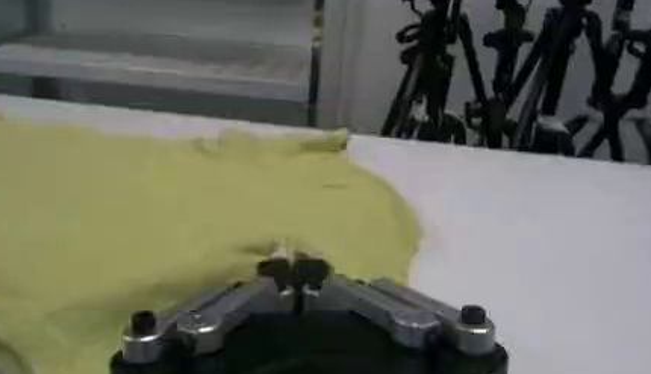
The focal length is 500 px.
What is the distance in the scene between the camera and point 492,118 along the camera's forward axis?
1.13 metres

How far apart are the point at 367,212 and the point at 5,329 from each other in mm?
277

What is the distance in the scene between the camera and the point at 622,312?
1.133 feet

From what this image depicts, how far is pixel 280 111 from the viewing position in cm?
142.4

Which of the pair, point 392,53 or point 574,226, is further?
point 392,53

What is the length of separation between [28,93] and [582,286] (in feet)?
5.29

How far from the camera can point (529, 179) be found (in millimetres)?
532

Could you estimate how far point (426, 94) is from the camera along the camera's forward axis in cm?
104.8

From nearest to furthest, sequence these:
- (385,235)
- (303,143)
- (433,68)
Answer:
(385,235) < (303,143) < (433,68)

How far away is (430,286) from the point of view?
34.9 cm

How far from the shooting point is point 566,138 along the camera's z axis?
1.19 meters

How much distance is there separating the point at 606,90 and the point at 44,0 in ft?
5.03

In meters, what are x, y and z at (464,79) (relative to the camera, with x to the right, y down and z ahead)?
(0.370, -0.291, 1.376)

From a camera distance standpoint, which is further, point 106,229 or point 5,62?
point 5,62

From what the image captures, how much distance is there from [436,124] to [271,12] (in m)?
0.58

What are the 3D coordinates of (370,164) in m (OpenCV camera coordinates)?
(0.046, -0.025, 0.537)

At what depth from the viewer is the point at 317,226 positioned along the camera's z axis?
40.8 cm

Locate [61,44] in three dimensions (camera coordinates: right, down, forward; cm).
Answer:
(-70.6, -37.9, 126.0)

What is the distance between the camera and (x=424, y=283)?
1.156 feet

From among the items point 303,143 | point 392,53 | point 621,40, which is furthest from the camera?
point 392,53

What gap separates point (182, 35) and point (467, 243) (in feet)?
4.02

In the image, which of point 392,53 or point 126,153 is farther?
point 392,53

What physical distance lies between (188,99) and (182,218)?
113.4 cm
